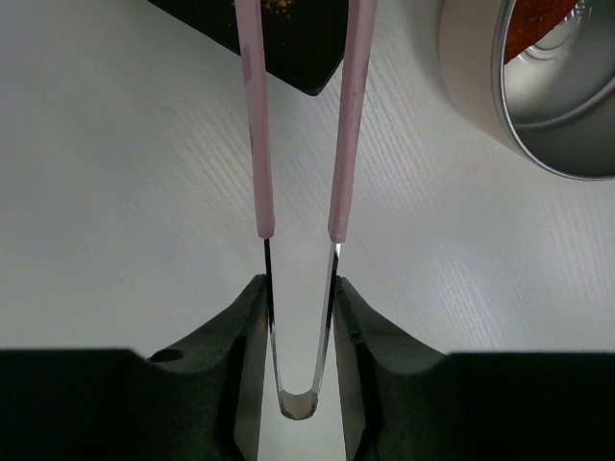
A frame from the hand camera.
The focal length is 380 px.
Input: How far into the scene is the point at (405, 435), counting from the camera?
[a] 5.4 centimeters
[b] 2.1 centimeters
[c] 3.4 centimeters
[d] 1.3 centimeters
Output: [a]
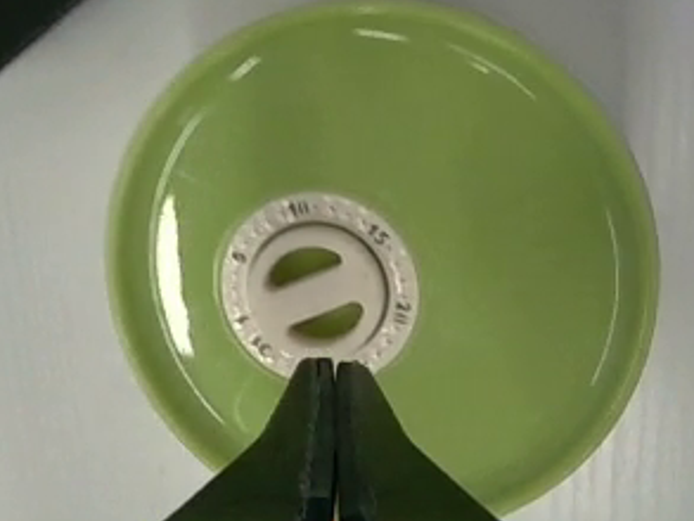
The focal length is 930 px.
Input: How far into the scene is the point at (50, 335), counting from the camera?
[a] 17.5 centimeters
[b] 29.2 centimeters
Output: [b]
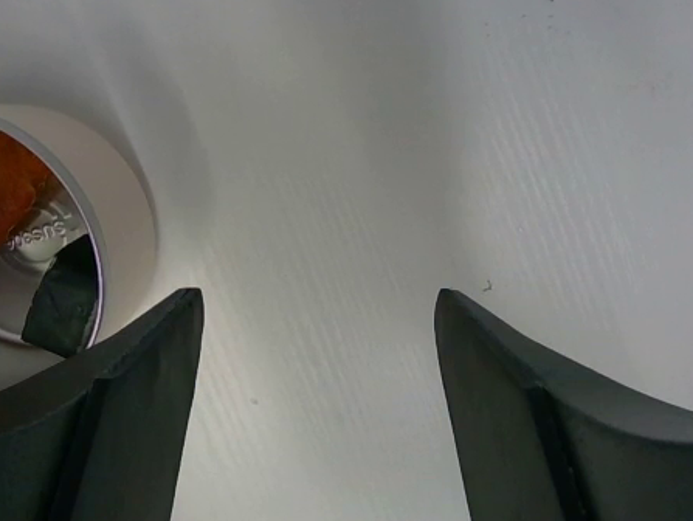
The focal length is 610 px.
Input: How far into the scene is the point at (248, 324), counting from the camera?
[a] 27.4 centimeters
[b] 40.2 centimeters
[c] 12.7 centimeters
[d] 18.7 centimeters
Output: [a]
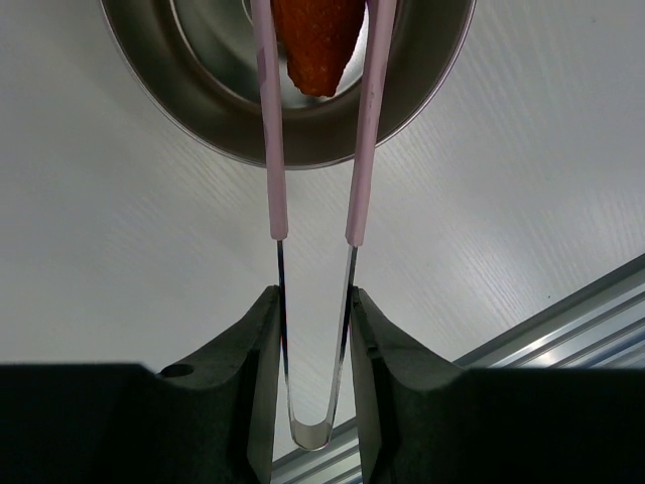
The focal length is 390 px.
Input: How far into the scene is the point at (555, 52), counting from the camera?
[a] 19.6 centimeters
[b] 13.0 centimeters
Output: [a]
